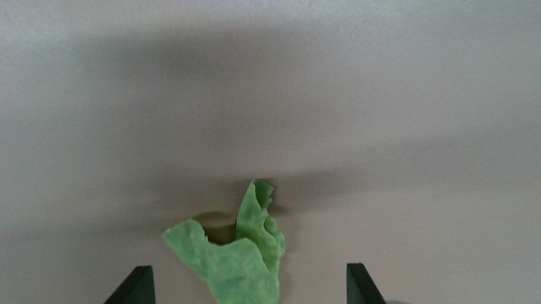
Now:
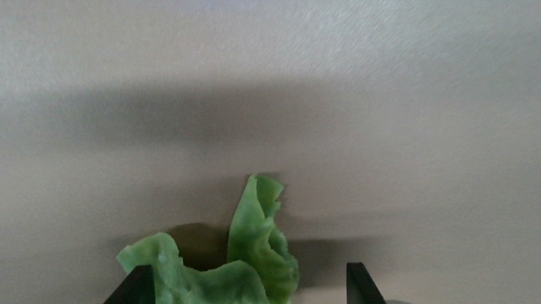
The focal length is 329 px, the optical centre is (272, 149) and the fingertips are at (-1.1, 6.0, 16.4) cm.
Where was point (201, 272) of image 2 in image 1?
[220, 246]
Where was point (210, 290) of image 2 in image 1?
[225, 256]
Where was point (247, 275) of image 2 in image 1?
[250, 248]
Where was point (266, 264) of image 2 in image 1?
[262, 239]
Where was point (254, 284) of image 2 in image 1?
[254, 253]
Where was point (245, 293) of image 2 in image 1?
[248, 259]
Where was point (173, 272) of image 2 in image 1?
[201, 245]
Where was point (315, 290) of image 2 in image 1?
[297, 254]
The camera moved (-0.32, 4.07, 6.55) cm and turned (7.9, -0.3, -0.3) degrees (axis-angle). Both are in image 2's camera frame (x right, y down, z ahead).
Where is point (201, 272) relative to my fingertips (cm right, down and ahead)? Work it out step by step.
Same point in image 1: (220, 246)
Lens distortion: small
Corrected for the turn = (220, 246) rotated by (-7.9, 0.3, 0.3) degrees = (218, 297)
Disparity in y = 297 - 272 = 25 px
Pixels from centre = 297 - 149 = 148 px
Depth = (focal length × move down - pixels from centre × move ahead) / disparity = (329 × 4.07 - 148 × 6.55) / 25 = (1339.03 - 969.4) / 25 = 369.63 / 25 = 14.8 cm
Right of the camera = (x - centre x) × depth / focal length = (201 - 272) × 14.8 / 329 = -3.2 cm
Down from the camera = (y - centre y) × depth / focal length = (272 - 149) × 14.8 / 329 = 5.5 cm
From the fingertips = (right, down, depth) - fingertips = (-3.2, 5.5, 14.8) - (-1.1, 6.0, 16.4) = (-2.1, -0.5, -1.6) cm
If I closed now, would that point be between the fingertips? maybe
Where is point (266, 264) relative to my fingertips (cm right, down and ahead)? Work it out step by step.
Same point in image 1: (262, 239)
Lens distortion: small
Corrected for the turn = (262, 239) rotated by (-7.9, 0.3, 0.3) degrees = (263, 290)
Disparity in y = 290 - 264 = 26 px
Pixels from centre = 290 - 149 = 141 px
Depth = (focal length × move down - pixels from centre × move ahead) / disparity = (329 × 4.07 - 141 × 6.55) / 26 = (1339.03 - 923.55) / 26 = 415.48 / 26 = 16.0 cm
Right of the camera = (x - centre x) × depth / focal length = (266 - 272) × 16.0 / 329 = -0.3 cm
Down from the camera = (y - centre y) × depth / focal length = (264 - 149) × 16.0 / 329 = 5.6 cm
From the fingertips = (right, down, depth) - fingertips = (-0.3, 5.6, 16.0) - (-1.1, 6.0, 16.4) = (0.8, -0.4, -0.4) cm
If I closed now, would that point be between the fingertips? yes
